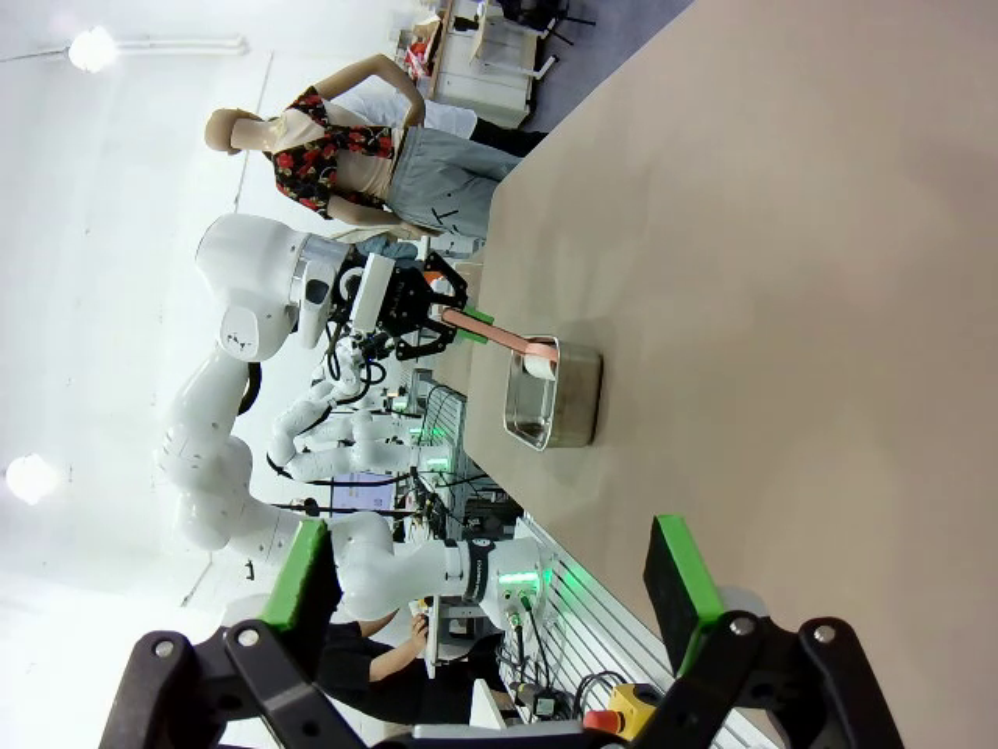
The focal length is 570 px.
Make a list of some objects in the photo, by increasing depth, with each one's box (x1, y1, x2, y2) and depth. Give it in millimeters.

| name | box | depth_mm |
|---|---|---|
| metal container | [504, 335, 602, 451] | 583 |
| mannequin | [206, 55, 521, 239] | 1465 |
| white desk | [427, 0, 536, 128] | 3888 |

